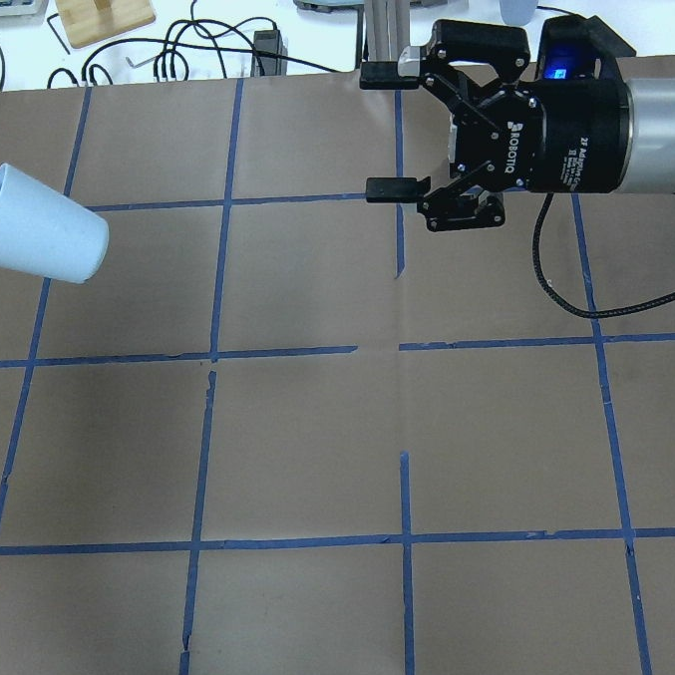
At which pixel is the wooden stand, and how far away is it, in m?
(84, 22), 1.260 m
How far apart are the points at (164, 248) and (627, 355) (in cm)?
63.7
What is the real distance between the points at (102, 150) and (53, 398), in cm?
39.9
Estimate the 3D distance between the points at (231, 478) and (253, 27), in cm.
83.1
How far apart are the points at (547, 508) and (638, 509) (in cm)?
10.0
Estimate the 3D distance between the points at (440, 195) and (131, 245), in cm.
61.5
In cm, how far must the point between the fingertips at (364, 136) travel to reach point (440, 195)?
6.9
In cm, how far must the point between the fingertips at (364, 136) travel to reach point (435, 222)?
8.5
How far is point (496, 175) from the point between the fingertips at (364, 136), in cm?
9.6
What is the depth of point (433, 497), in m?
0.802
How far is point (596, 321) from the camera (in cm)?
88.3
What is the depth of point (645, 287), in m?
0.911
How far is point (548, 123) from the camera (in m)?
0.441
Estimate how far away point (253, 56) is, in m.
1.178
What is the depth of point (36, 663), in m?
0.750
